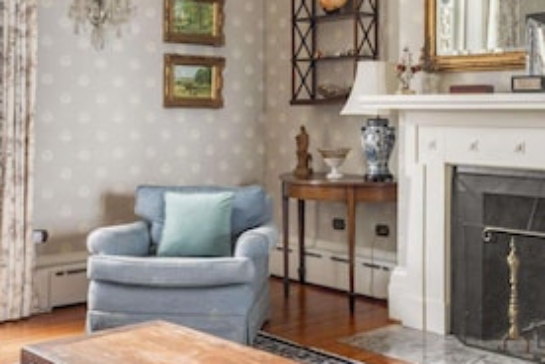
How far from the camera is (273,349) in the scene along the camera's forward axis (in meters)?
4.18

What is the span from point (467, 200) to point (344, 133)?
1.36 meters

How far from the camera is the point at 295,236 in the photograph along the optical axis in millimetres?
5884

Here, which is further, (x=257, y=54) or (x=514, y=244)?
(x=257, y=54)

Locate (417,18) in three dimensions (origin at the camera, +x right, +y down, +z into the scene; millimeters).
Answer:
(830, -931, 4505)

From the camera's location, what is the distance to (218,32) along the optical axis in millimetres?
5744

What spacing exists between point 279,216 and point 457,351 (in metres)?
2.25

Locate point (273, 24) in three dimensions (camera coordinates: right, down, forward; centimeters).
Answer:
(1, -117, 596)

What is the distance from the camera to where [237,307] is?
3964 mm

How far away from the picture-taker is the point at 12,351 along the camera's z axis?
13.9 feet

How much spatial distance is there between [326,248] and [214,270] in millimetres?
1783

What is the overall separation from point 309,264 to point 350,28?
1.67 meters

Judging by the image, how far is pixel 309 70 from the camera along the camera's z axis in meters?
5.64

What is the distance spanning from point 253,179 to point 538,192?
8.39 feet

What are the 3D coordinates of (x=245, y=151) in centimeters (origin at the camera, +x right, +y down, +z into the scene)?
(-19, -23, 599)

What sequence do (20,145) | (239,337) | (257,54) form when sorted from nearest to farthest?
(239,337), (20,145), (257,54)

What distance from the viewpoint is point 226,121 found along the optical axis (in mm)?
5862

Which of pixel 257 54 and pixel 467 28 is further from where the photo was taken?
pixel 257 54

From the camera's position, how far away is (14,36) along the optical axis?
4.71 m

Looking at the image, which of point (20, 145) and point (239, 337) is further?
point (20, 145)

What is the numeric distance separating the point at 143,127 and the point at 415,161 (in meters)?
1.93

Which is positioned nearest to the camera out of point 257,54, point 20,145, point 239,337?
point 239,337

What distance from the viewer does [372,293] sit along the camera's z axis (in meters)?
5.26
